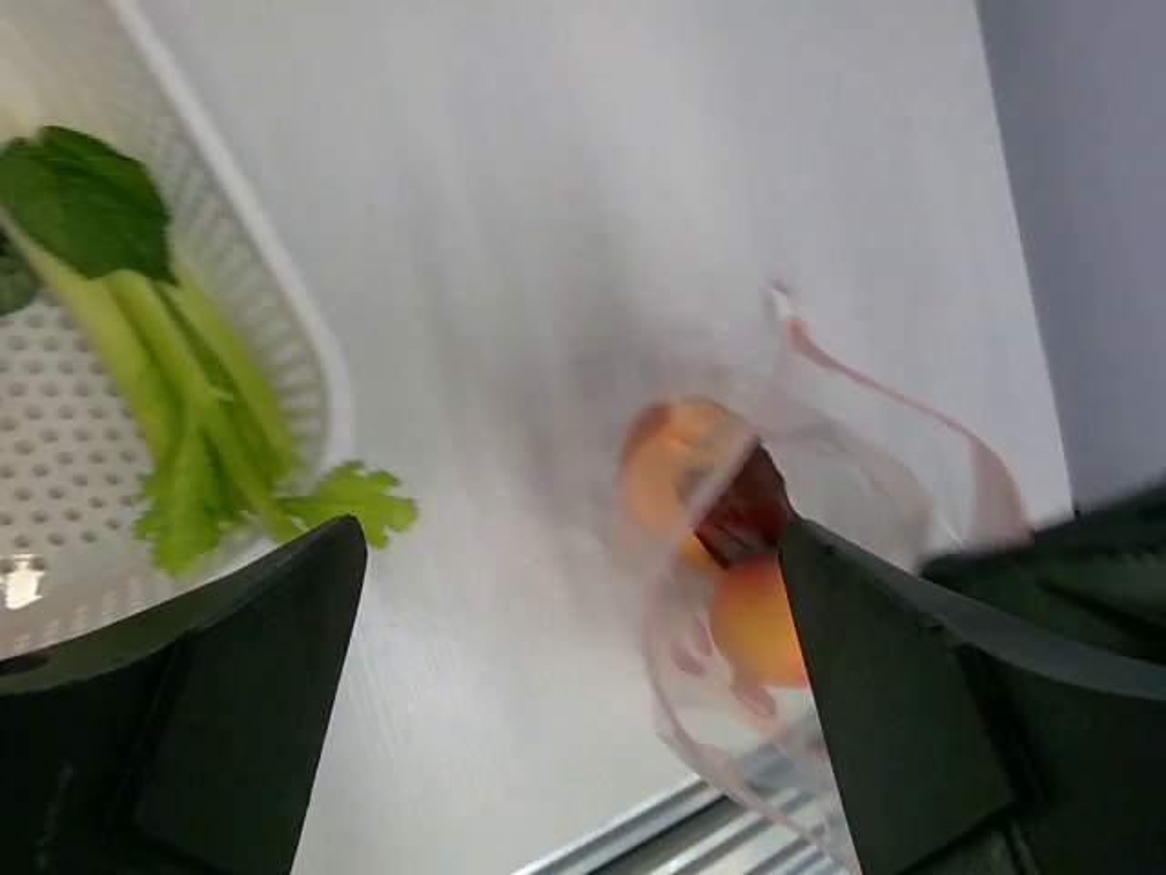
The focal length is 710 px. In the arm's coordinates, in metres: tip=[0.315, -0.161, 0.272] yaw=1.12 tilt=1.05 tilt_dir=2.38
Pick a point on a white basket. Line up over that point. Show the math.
White basket: pixel (86, 68)
Going straight down, the gripper lands at: (380, 525)
Offset right in the image ≈ -0.127 m
Offset up in the image ≈ 0.200 m
Image right, in the arm's axes = (cos(yaw), sin(yaw)) = (cos(1.12), sin(1.12)) = (0.436, 0.900)
Image up, in the arm's axes = (-sin(yaw), cos(yaw)) = (-0.900, 0.436)
Move = offset right · image right + offset up · image up = -0.127 · (0.436, 0.900) + 0.200 · (-0.900, 0.436) = (-0.235, -0.027) m
New position = tip + move = (0.315, -0.161) + (-0.235, -0.027) = (0.080, -0.188) m
Distance to move = √((-0.235)² + (-0.027)²) = 0.237 m
Lined up to begin with (within 0.02 m)? 0.237 ≥ 0.02, so no
